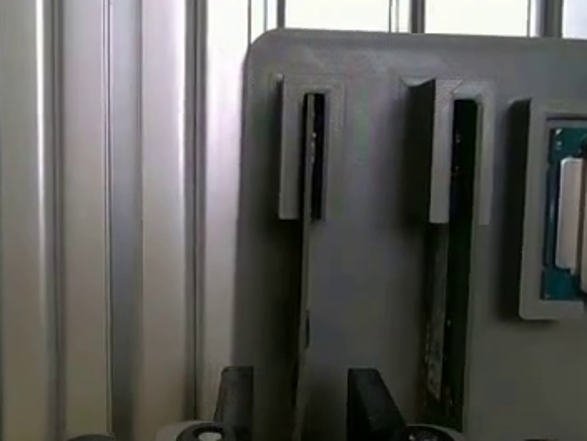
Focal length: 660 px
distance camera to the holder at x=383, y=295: 18.4 cm.
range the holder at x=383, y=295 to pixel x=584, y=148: 6.5 cm.
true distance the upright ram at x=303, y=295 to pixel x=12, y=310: 8.4 cm.
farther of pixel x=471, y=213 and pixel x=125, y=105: Pixel x=125, y=105.
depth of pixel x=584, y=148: 17.3 cm.
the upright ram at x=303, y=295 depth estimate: 17.8 cm.
